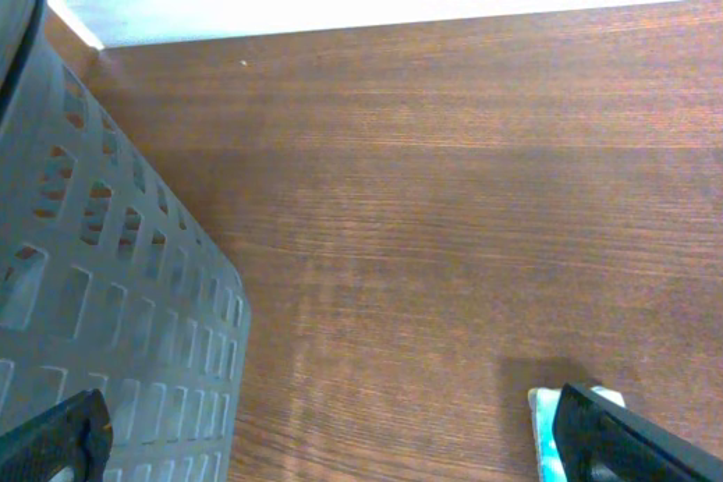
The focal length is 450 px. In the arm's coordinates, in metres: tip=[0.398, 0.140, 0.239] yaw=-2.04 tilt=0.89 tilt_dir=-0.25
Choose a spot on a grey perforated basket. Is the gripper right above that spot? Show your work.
Grey perforated basket: at (81, 291)
Going straight down, the gripper lands at: (425, 435)
Offset right in the image ≈ -0.104 m
Offset up in the image ≈ 0.045 m
Image right, in the arm's axes = (cos(yaw), sin(yaw)) = (cos(-2.04), sin(-2.04)) = (-0.452, -0.892)
Image up, in the arm's axes = (-sin(yaw), cos(yaw)) = (0.892, -0.452)
Move = offset right * image right + offset up * image up = -0.104 * (-0.452, -0.892) + 0.045 * (0.892, -0.452) = (0.087, 0.072) m
Goal = tip + move = (0.398, 0.140) + (0.087, 0.072) = (0.485, 0.212) m
Distance to move = sqrt(0.087^2 + 0.072^2) = 0.113 m
Lined up (within 0.02 m)? 0.113 >= 0.02, so no
